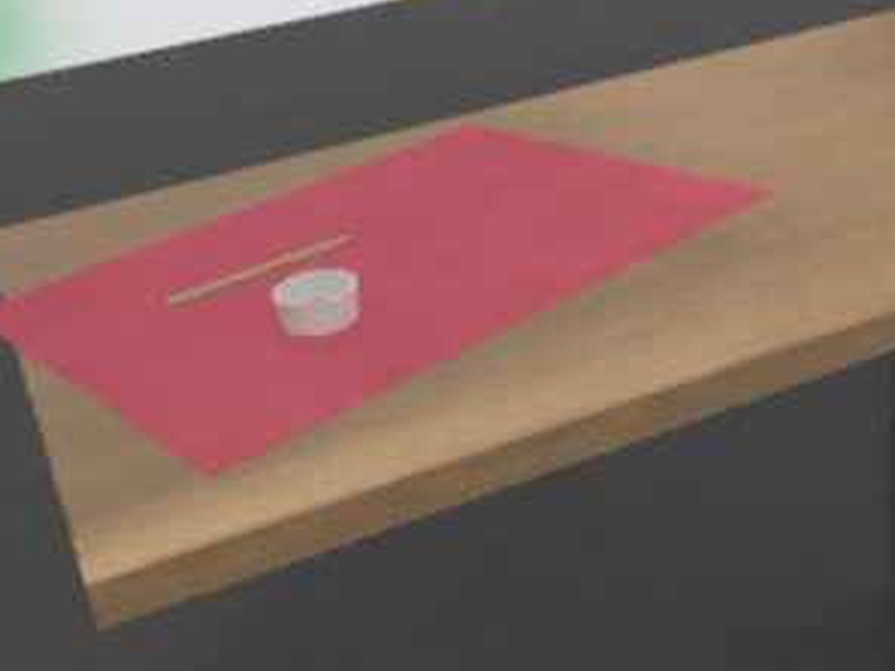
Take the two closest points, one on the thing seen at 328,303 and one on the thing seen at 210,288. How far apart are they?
6.8 cm
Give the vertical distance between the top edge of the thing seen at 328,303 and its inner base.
1.8 cm
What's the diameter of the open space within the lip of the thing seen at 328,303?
4.9 cm
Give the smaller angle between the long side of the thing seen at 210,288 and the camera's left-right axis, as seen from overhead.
35°
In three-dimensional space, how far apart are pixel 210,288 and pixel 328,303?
12.4 cm
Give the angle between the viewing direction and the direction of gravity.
64°
